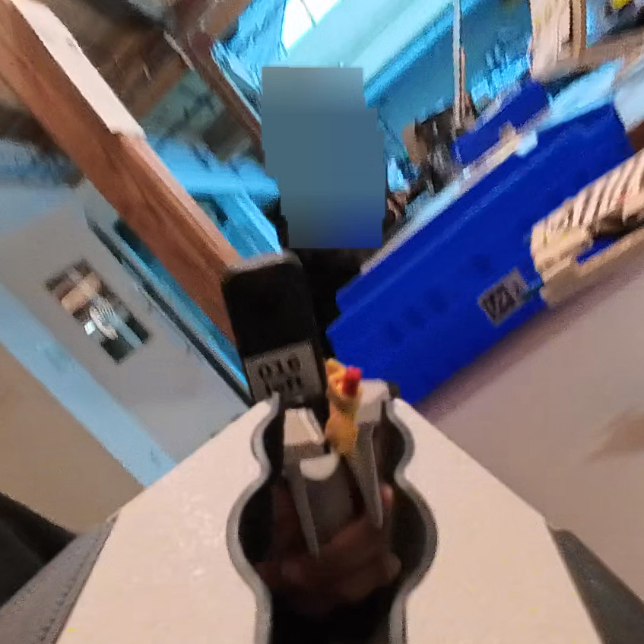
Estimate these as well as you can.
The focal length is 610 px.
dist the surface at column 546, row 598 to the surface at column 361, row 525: 0.216 m
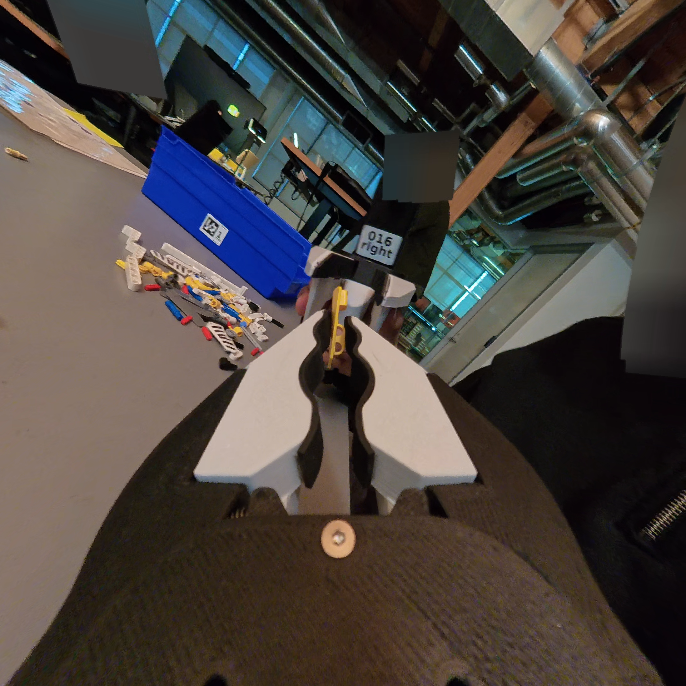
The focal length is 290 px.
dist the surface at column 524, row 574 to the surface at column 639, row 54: 3.831 m
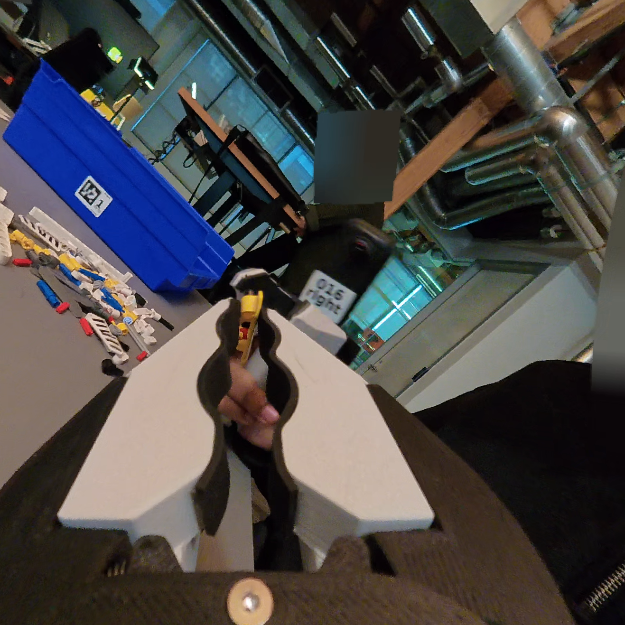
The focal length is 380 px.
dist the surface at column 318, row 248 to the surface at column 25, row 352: 1.958 m
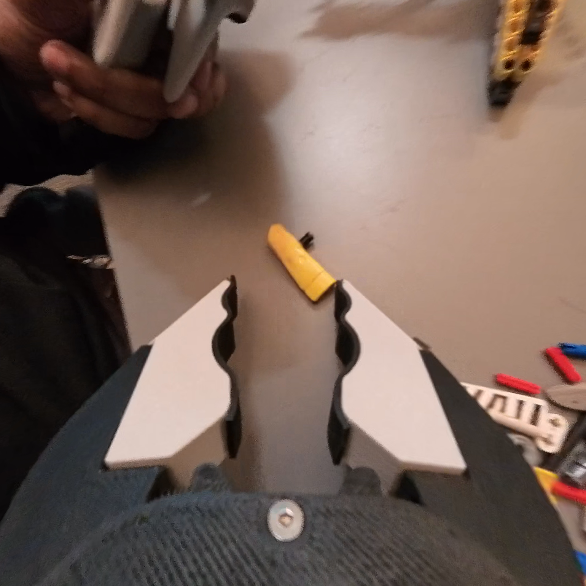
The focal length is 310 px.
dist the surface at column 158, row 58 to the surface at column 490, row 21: 0.190 m
